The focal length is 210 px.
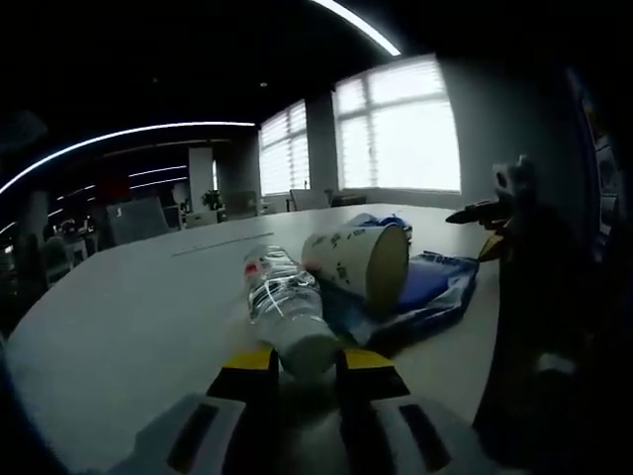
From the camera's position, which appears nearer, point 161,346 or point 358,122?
point 161,346

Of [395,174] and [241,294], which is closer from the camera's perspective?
[241,294]

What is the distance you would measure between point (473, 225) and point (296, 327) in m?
0.861

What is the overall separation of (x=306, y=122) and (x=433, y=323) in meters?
4.099

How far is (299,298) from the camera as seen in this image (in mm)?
124

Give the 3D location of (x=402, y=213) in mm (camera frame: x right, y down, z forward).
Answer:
(454, -196, 994)

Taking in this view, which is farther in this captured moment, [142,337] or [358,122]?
[358,122]

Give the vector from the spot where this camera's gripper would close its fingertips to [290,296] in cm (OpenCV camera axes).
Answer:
(-1.1, -2.3, 0.0)

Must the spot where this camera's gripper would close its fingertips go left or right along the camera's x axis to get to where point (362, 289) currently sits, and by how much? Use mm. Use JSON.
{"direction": "right", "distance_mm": 38}

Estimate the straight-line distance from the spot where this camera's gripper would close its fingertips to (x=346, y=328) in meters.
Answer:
0.032

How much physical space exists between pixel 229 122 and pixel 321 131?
244.6 cm

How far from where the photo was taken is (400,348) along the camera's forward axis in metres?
0.138

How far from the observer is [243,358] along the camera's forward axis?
0.087 metres

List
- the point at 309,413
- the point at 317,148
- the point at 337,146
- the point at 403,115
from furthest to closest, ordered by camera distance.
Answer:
1. the point at 317,148
2. the point at 337,146
3. the point at 403,115
4. the point at 309,413

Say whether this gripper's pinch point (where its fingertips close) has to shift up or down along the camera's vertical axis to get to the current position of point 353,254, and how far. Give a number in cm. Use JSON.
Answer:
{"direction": "up", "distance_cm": 4.8}

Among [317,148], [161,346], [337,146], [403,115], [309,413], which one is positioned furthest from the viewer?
[317,148]

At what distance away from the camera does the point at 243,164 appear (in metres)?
5.311

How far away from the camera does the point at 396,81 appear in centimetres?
192.8

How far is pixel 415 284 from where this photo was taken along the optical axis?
20.7 cm

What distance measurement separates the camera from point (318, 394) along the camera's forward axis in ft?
0.348

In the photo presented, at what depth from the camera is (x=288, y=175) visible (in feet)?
13.582

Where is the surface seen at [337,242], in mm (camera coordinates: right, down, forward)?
(20, -7, 173)

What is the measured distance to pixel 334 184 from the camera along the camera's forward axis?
3.224m

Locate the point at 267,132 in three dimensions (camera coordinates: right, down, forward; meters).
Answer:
(-1.113, -2.918, 4.451)

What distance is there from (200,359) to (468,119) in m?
2.634

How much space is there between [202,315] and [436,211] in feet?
4.253

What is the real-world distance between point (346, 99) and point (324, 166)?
1.233 m
